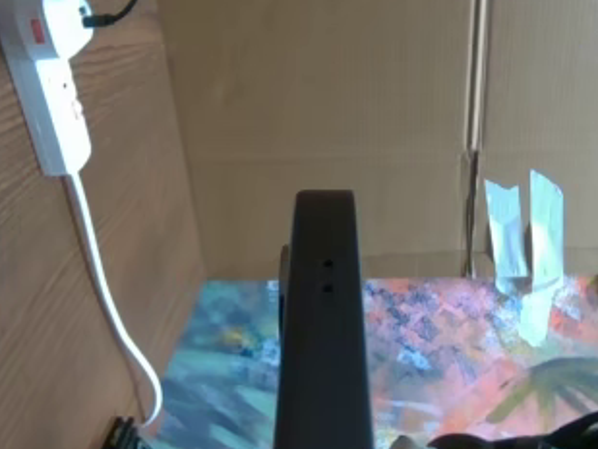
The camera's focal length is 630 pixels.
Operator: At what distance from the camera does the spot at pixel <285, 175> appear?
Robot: 98.1 centimeters
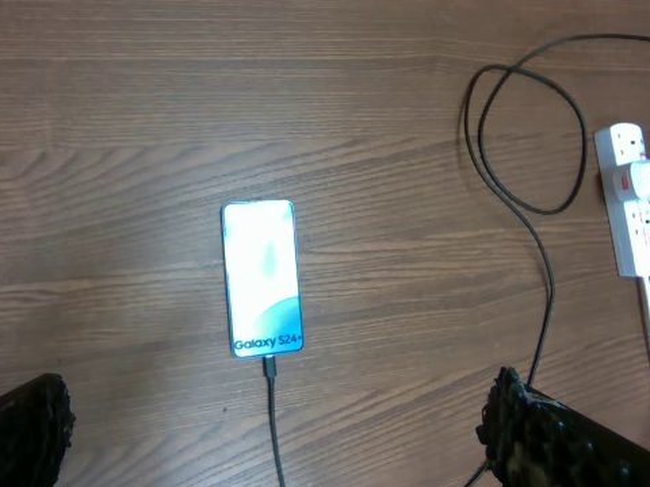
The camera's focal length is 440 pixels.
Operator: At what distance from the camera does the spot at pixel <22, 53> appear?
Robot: 39.0 centimeters
